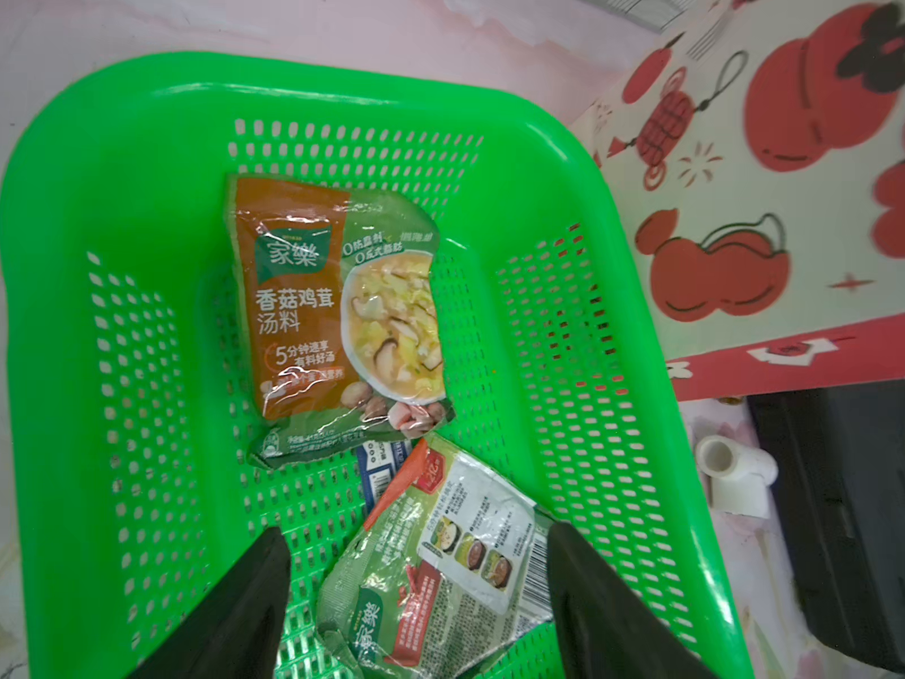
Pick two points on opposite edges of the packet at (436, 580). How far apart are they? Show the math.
Actual size: about 10.4 cm
Endpoints: (361, 529), (519, 636)
Apparent size = sqrt((519 - 361)^2 + (636 - 529)^2) = 191 px
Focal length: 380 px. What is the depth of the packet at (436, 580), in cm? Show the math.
Distance = focal length * actual size / apparent size = 380 * 10.4 / 191 = 20.7 cm
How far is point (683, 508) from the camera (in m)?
0.196
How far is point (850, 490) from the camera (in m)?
0.328
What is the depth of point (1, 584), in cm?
16.3
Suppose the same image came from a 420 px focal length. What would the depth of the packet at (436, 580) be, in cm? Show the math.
Distance = focal length * actual size / apparent size = 420 * 10.4 / 191 = 22.9 cm
